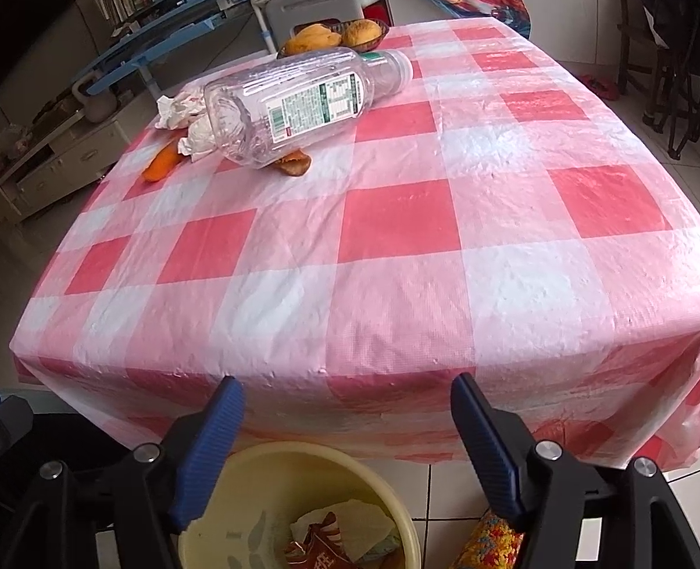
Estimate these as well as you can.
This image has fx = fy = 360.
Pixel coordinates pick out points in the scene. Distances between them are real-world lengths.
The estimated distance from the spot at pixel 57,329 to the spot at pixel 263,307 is 175 mm.
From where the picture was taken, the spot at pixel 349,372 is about 131 mm away.
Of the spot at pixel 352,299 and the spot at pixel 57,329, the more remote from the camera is the spot at pixel 57,329.
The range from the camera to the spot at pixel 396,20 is 980 mm.
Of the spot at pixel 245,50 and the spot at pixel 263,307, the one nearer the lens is the spot at pixel 263,307.
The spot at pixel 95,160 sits 1330 mm from the camera.
